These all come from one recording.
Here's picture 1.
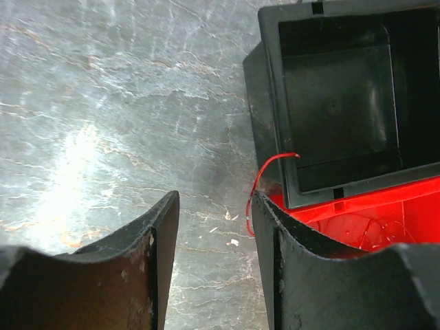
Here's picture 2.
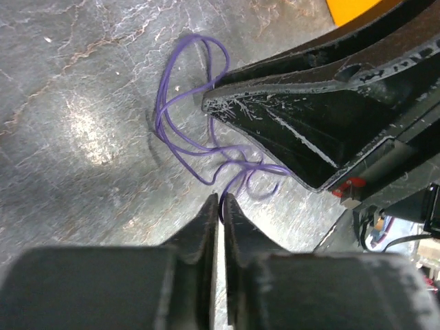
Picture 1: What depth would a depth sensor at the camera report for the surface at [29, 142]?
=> Depth: 20.6cm.
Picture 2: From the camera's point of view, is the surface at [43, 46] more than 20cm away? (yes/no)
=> No
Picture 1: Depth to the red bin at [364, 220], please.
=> The red bin at [364, 220] sits about 26.1cm away.
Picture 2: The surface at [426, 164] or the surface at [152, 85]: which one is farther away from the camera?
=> The surface at [152, 85] is more distant.
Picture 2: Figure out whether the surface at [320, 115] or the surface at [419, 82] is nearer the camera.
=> It's the surface at [419, 82].
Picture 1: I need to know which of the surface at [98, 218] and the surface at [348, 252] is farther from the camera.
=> The surface at [98, 218], by depth.
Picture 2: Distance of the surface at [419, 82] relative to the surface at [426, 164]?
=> ~3.2cm
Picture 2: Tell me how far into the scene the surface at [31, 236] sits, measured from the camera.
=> About 11.2cm.
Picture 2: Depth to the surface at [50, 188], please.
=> About 11.5cm from the camera.
